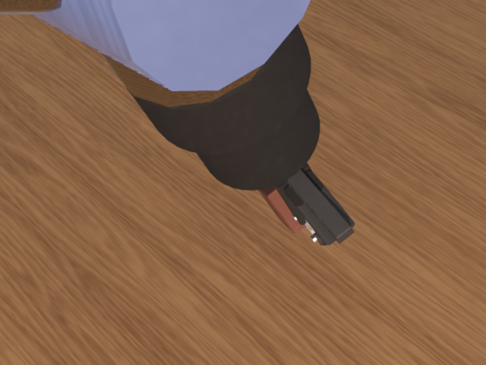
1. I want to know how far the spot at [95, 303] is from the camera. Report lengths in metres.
0.676 m
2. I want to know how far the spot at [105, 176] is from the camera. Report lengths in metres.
0.779 m
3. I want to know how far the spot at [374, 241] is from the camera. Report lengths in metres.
0.712 m
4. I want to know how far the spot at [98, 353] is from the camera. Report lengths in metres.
0.642 m
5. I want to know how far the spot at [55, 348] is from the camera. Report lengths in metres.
0.646 m
